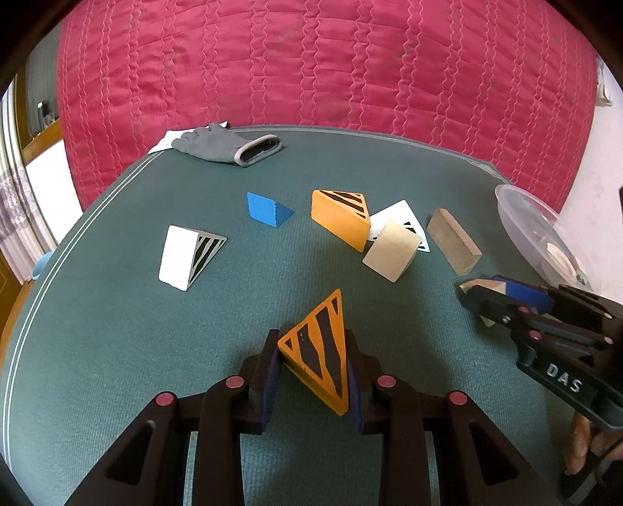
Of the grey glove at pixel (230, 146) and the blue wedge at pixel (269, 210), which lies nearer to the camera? blue wedge
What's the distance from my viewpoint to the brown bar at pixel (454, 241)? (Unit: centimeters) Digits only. 17.1
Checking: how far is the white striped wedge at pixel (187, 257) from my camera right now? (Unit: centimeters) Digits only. 14.3
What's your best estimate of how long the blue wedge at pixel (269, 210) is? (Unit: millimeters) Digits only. 36
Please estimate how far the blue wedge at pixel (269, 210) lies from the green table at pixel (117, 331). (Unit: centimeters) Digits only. 14.6
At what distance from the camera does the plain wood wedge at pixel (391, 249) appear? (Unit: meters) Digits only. 0.164
